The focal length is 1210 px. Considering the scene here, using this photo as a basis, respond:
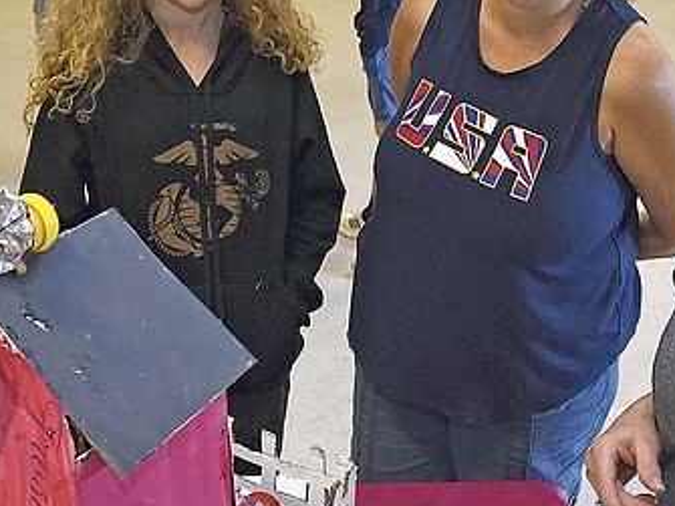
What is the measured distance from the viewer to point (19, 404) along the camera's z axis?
2.31ft

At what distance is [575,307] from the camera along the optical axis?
67.6 inches

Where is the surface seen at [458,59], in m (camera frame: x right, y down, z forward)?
(0.18, -0.28, 1.73)

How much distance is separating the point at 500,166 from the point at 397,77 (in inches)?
18.6

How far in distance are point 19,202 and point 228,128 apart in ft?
3.79

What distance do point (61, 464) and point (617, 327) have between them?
4.05 feet

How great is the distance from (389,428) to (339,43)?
259 inches

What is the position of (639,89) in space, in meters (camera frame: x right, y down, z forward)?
(0.41, -0.22, 1.61)

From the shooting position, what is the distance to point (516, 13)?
168 centimetres

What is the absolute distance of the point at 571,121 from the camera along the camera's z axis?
1625mm

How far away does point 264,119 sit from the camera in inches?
75.0

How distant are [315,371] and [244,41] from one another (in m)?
1.90

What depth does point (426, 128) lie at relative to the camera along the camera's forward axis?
1.73 meters

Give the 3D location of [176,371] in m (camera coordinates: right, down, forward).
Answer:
(-0.10, 0.07, 0.77)

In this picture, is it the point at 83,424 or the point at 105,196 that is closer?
the point at 83,424

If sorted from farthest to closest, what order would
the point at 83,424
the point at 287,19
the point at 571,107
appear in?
1. the point at 287,19
2. the point at 571,107
3. the point at 83,424

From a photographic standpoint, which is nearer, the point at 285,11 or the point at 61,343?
the point at 61,343

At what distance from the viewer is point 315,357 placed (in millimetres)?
3760

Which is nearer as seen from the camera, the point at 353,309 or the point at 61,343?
the point at 61,343

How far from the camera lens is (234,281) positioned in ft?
6.37

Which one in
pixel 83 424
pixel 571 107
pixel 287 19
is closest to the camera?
pixel 83 424

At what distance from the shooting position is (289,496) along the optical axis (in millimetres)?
1052

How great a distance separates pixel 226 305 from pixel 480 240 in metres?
0.48
